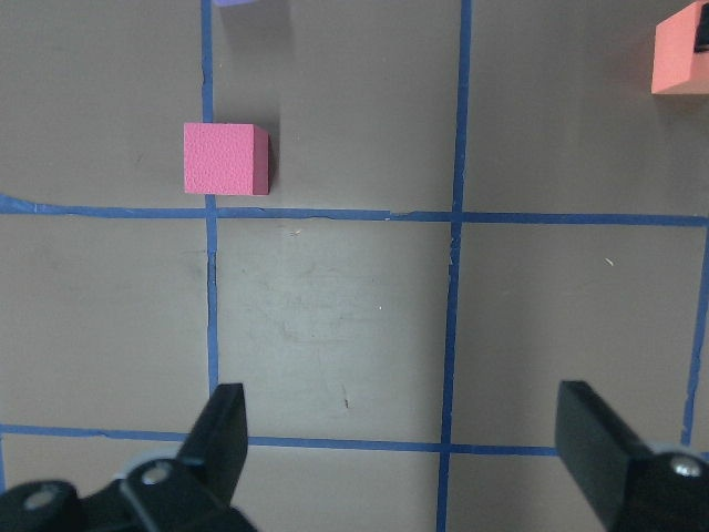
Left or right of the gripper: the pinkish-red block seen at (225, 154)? The pinkish-red block seen at (225, 154)? left.
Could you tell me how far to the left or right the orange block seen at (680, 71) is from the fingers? Probably 24.4 centimetres to the right.
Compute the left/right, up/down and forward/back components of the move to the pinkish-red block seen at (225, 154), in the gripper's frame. You'd move 13.6 centimetres to the left, 7.1 centimetres up and 29.9 centimetres forward.
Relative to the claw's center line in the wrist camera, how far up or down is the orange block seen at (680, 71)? 13.9 centimetres up.
